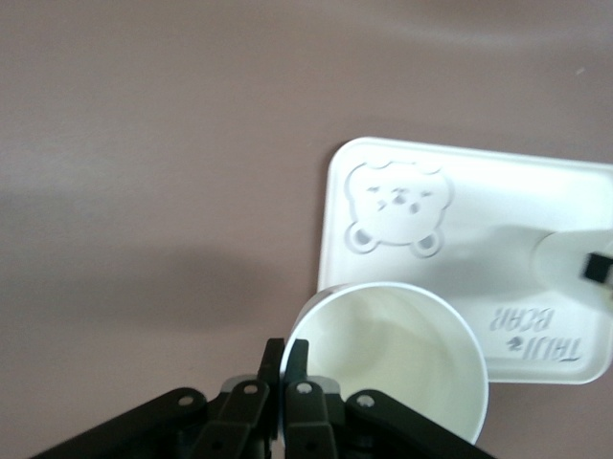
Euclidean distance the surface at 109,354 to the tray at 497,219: 37.9 cm.
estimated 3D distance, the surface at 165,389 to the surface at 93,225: 16.0 cm.
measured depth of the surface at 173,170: 31.9 cm.
